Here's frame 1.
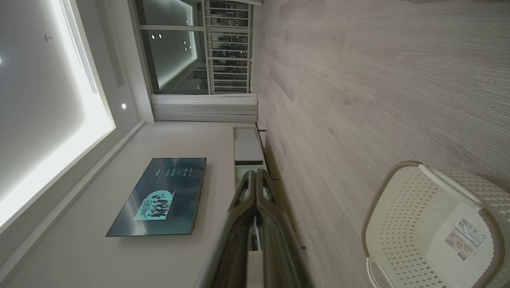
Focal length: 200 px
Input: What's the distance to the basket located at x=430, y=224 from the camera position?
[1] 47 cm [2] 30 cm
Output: 1
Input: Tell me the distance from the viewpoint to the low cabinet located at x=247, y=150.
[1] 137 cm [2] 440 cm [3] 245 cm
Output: 3
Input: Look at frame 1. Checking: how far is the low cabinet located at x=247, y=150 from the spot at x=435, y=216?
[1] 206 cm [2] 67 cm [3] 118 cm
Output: 1
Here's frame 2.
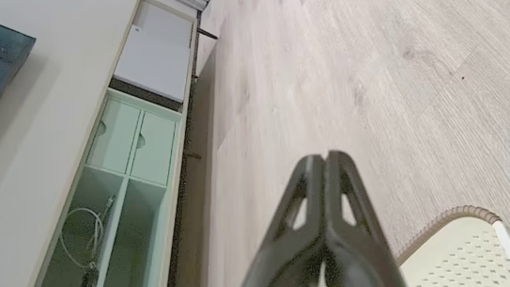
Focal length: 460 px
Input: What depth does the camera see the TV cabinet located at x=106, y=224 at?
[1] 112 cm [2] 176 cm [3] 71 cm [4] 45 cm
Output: 2
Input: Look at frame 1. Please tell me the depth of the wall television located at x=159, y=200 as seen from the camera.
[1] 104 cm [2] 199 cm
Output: 2
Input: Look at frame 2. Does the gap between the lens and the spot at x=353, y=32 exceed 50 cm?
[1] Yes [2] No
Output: 1
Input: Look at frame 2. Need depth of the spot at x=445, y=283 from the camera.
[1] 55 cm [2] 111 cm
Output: 1
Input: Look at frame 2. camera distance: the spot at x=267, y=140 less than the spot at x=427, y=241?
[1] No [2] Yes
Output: 1
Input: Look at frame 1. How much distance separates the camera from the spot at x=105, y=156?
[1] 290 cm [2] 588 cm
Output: 1
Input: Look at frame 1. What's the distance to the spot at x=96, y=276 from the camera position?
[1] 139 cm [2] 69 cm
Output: 1
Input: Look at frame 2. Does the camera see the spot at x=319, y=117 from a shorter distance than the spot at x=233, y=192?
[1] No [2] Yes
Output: 2
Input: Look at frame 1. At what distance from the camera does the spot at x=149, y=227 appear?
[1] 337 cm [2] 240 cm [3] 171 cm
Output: 3
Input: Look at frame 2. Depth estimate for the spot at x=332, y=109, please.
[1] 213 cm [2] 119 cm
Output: 2
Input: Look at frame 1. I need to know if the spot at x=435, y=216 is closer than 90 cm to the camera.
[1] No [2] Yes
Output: 2
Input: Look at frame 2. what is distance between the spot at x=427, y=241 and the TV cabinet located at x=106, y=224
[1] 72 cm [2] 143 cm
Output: 2
